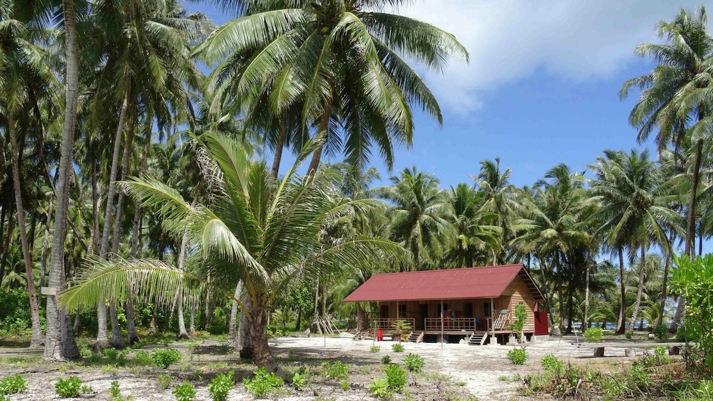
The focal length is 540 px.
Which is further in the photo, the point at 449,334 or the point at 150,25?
the point at 449,334

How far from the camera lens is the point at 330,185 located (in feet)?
39.0

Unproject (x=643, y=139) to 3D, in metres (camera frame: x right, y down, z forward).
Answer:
(15.13, -3.22, 28.42)

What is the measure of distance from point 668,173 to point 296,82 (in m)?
31.0

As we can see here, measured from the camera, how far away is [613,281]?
4828cm

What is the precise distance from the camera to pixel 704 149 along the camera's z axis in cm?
2433

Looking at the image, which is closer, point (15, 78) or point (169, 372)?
point (169, 372)

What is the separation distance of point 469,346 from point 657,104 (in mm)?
15162

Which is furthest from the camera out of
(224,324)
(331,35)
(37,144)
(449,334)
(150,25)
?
(224,324)

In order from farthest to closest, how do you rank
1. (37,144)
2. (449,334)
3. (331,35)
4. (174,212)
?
(449,334) > (37,144) > (331,35) > (174,212)

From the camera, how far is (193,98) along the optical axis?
27125mm

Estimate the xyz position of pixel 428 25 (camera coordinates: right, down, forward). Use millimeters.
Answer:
(2045, -4989, 15414)

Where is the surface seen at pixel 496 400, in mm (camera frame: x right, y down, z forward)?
(2418, 3450, 9328)

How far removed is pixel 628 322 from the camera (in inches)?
2146

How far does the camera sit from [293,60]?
48.7ft

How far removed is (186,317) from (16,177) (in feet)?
64.0

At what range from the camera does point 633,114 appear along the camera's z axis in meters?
27.9

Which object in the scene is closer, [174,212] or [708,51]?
[174,212]

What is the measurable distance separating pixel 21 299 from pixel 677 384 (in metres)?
33.4

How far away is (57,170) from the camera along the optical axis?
2580 cm

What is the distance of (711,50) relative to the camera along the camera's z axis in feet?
84.2

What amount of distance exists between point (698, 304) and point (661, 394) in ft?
5.69

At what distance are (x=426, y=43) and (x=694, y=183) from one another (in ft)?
57.0
